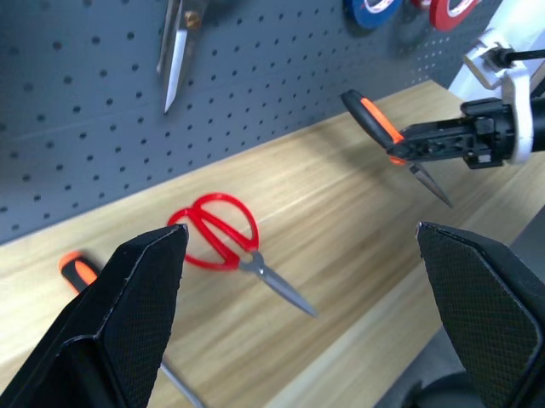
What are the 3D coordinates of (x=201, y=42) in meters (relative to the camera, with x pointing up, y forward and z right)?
(0.138, 0.280, -0.058)

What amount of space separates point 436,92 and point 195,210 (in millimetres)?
518

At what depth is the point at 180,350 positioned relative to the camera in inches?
10.23

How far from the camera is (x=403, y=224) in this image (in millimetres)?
382

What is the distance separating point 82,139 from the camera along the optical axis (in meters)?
0.274

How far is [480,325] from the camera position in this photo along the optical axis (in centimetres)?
7.3

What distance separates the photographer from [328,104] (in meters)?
0.467

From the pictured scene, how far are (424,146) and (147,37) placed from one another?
25.6cm

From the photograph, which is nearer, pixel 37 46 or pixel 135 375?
pixel 135 375

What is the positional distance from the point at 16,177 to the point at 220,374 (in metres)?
0.222

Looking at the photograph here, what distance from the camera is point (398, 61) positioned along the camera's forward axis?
1.659 feet

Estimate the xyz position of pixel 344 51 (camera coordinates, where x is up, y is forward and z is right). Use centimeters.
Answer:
(19.0, 40.8, 9.1)

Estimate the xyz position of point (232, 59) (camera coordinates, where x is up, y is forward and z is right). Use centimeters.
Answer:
(13.8, 31.2, -3.6)

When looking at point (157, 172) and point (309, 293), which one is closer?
point (309, 293)

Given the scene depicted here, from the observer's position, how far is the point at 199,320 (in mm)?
277

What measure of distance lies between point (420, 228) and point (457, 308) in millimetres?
30

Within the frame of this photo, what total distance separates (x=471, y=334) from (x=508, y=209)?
0.444 m

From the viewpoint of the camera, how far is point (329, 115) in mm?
490

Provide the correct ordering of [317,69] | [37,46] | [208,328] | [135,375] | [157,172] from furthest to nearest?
[317,69] → [157,172] → [208,328] → [37,46] → [135,375]

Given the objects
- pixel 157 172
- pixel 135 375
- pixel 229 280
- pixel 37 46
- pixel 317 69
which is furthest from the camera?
pixel 317 69

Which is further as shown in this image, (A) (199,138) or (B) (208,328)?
(A) (199,138)

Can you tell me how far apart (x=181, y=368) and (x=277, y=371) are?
73 millimetres

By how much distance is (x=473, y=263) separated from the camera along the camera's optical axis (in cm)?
7.6
